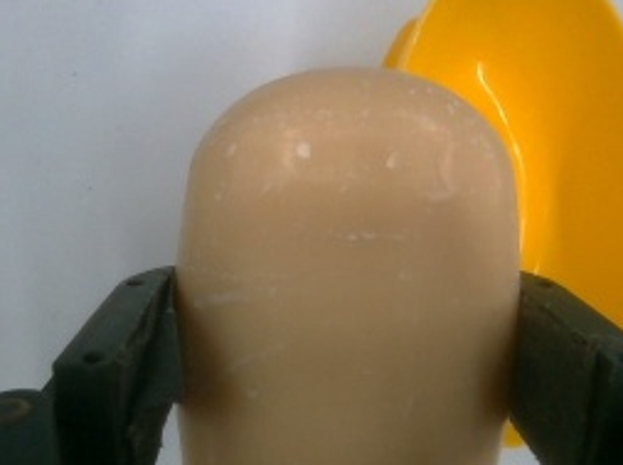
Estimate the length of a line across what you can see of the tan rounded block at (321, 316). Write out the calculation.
Physical span ≈ 5.1 cm
Edge pixels: (180, 316), (513, 316)
Span in pixels = 513 - 180 = 333 px
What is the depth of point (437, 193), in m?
0.070
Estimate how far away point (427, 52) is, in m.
0.151
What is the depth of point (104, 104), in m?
0.175
